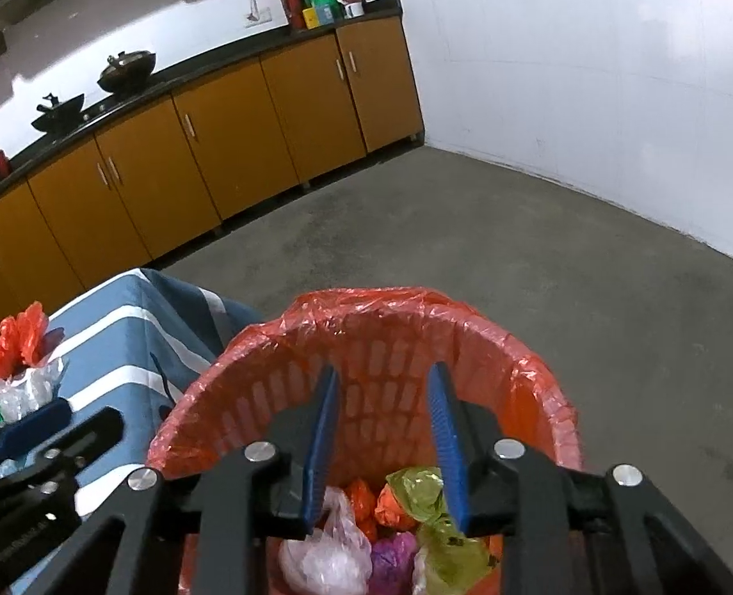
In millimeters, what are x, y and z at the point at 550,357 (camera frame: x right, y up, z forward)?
(415, -141, 818)

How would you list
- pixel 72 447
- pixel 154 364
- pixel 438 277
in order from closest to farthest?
pixel 72 447, pixel 154 364, pixel 438 277

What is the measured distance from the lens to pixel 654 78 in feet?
2.613

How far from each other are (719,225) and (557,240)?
1.853 feet

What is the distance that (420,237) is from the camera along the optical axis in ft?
4.408

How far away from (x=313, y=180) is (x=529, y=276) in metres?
1.267

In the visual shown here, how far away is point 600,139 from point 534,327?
0.765 metres

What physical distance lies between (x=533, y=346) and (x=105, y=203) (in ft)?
5.564

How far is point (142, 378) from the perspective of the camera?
1.094 feet

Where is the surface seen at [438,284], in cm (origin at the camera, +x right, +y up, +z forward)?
(20.7, 3.8, 112.9)

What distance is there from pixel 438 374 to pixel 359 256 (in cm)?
125.3

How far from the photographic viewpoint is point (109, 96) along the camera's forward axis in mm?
1508

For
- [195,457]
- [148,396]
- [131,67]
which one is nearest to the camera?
[195,457]

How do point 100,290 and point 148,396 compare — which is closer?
point 148,396

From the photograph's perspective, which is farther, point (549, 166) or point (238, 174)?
point (238, 174)

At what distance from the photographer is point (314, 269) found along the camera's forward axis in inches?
53.35

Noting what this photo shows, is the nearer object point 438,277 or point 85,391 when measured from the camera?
point 85,391

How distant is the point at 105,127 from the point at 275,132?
2.567 feet

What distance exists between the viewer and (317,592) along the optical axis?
253mm

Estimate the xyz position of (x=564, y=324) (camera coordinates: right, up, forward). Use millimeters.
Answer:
(481, -71, 875)

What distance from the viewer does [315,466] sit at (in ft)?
0.257

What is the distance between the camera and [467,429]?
86mm

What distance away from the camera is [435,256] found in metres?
1.239
